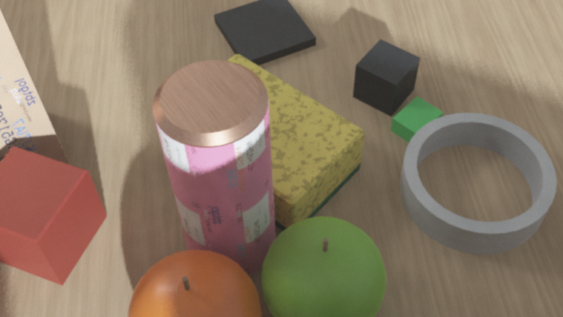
> Need the closer of the block at (414, 118) and point (495, 225) to the camera.
point (495, 225)
> Please verify whether the lens is less than 10 in from the tile at (265, 30). True or false?
false
> between the cube at (35, 214) and the can at (219, 158) which is further from camera
the cube
> I wonder if point (480, 159) is further away from the camera than point (406, 5). True or false?
false
